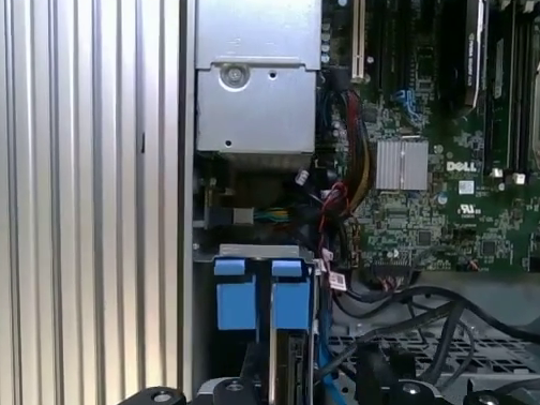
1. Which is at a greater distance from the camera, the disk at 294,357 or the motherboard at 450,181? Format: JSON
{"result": "motherboard"}
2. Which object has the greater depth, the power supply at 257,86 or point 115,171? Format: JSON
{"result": "point 115,171"}
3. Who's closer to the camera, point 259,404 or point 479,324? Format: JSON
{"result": "point 259,404"}
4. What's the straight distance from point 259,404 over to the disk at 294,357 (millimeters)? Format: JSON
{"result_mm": 146}
